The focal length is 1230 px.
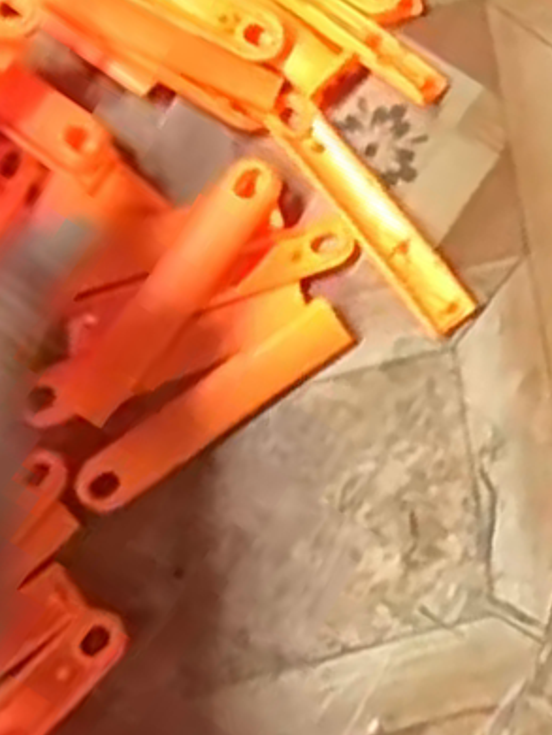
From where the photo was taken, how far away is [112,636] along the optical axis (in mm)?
306

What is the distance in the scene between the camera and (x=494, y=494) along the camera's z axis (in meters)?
0.304

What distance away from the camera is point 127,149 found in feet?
1.067

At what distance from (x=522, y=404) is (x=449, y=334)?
25 mm

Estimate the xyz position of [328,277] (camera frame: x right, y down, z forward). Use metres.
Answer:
(0.013, -0.023, 0.314)

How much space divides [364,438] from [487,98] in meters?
0.095

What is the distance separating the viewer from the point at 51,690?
305 millimetres

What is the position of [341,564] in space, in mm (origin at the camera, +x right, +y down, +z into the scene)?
(16, 47, 306)

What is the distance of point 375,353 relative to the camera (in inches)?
12.28

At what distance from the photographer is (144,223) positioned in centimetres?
31.5

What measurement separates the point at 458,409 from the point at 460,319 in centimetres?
2.3

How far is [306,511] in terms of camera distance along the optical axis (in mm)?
309

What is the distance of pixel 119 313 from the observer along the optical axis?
31.5 cm

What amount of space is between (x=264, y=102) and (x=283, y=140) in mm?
11

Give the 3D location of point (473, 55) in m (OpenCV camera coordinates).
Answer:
(0.053, -0.084, 0.323)

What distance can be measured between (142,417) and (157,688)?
2.50 inches

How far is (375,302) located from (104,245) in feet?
0.230

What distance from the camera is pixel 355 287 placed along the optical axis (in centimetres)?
31.3
